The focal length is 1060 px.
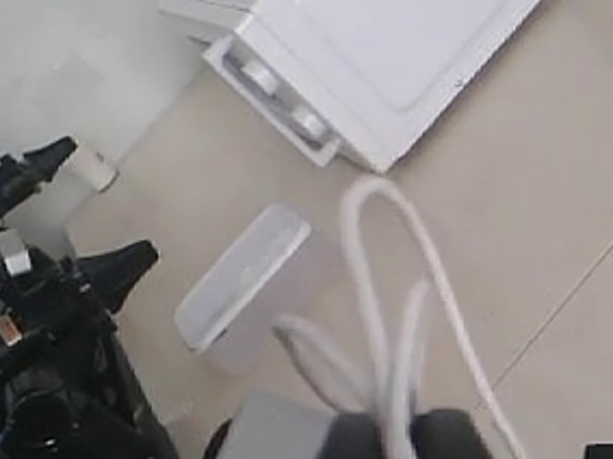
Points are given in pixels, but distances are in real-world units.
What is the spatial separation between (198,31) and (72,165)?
822mm

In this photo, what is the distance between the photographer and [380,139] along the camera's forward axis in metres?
1.208

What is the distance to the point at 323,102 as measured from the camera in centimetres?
117.6

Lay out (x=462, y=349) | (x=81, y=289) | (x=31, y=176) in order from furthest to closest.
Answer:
(x=31, y=176) > (x=81, y=289) > (x=462, y=349)

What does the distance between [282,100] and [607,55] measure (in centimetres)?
37.3

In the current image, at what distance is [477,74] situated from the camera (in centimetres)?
123.6

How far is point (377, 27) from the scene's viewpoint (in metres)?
1.170

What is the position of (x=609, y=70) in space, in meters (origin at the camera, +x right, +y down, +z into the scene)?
(0.299, -0.157, 1.033)

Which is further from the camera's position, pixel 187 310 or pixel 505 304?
pixel 187 310

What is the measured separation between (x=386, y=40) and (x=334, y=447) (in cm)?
109.9

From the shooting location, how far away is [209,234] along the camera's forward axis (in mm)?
1529

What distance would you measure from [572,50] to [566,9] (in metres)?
0.090

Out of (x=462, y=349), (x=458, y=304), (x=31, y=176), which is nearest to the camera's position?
(x=462, y=349)

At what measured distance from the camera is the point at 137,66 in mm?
2101

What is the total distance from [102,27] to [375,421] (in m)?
2.024

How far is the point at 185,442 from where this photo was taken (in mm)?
1175

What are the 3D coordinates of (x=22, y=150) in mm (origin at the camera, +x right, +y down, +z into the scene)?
(-536, -151, 2073)

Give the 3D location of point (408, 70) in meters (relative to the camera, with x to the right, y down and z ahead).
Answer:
(0.115, -0.180, 1.194)

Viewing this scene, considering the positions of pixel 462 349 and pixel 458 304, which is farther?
pixel 458 304

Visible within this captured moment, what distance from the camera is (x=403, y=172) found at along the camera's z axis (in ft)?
3.974

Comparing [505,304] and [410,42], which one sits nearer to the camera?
[505,304]

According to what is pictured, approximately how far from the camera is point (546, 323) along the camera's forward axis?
85.4 cm

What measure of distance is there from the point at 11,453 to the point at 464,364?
0.469m
